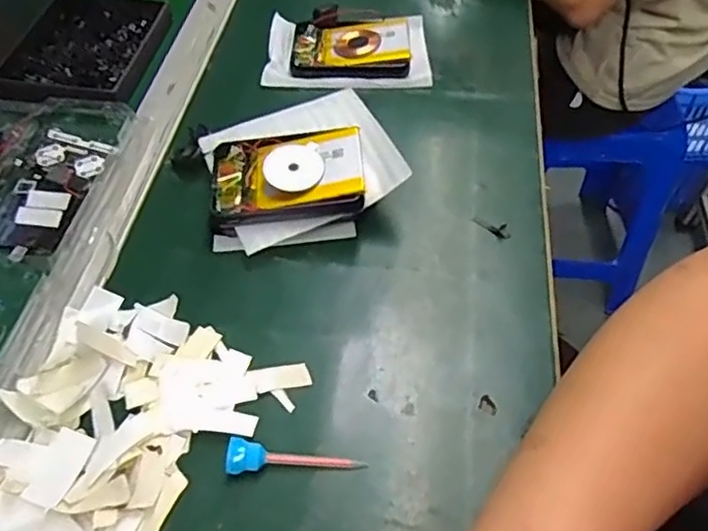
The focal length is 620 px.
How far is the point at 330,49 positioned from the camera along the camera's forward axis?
0.562 metres

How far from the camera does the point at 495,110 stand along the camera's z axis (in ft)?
1.741

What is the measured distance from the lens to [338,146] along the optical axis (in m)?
0.438

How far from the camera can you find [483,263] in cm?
42.9

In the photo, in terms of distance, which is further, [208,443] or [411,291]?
[411,291]

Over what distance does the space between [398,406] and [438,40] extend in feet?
1.228

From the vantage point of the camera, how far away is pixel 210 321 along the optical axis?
39.5cm

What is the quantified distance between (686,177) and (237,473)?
4.422 ft

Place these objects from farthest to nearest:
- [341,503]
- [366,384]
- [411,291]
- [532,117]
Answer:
1. [532,117]
2. [411,291]
3. [366,384]
4. [341,503]

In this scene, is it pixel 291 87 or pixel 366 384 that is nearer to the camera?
pixel 366 384

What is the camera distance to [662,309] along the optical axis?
305 millimetres

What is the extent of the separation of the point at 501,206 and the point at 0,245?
360mm

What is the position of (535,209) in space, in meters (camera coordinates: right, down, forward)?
(0.135, -0.042, 0.458)

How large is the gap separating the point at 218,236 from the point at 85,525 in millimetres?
203

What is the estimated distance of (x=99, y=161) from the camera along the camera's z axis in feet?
1.583

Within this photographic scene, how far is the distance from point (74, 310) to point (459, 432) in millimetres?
252

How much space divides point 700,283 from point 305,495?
0.754 feet

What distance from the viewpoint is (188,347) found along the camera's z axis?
37.9 centimetres

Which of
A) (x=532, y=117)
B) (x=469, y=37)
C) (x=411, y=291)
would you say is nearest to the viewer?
(x=411, y=291)

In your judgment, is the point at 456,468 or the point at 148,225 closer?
the point at 456,468

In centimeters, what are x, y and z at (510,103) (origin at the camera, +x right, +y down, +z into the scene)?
(13.5, -13.9, 53.4)

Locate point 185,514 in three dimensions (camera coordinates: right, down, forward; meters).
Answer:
(-0.088, 0.131, 0.325)

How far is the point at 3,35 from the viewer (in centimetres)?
116.9
